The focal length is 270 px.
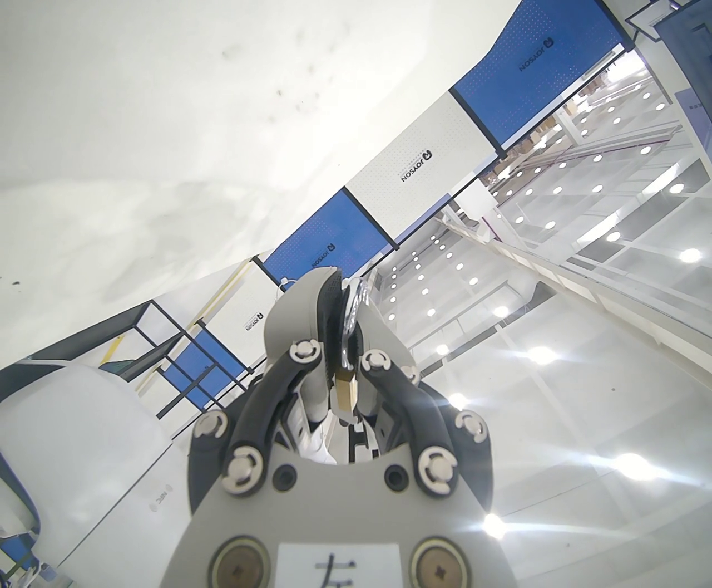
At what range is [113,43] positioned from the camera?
0.07 meters

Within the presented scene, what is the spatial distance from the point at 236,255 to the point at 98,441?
13.13 inches

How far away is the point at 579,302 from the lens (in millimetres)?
6915

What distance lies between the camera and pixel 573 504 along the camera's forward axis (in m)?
4.87

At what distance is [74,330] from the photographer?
23.9cm

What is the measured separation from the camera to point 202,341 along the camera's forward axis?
4519 millimetres

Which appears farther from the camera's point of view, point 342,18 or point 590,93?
point 590,93

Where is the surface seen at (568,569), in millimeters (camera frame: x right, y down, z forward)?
(4200, 5155, 4326)

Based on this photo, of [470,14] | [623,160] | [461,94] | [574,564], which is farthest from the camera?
[623,160]

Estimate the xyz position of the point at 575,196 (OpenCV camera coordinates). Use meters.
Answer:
(7.645, -3.306, 8.391)

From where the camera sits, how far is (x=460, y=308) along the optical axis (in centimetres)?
945.9

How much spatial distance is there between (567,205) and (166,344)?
449.56 inches

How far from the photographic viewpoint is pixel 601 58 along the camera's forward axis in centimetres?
218.9

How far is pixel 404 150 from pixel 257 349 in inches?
144.07

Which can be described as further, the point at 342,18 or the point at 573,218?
the point at 573,218

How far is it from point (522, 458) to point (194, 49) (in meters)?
8.11

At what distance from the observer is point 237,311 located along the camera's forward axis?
436.1cm

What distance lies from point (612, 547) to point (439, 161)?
7275mm

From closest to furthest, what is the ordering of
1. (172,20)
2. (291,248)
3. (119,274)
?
(172,20) < (119,274) < (291,248)

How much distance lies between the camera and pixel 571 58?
2261mm

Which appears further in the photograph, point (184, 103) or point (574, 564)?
point (574, 564)

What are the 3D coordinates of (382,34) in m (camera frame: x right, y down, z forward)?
(0.026, -0.184, 0.176)

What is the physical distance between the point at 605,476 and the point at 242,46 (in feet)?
25.96
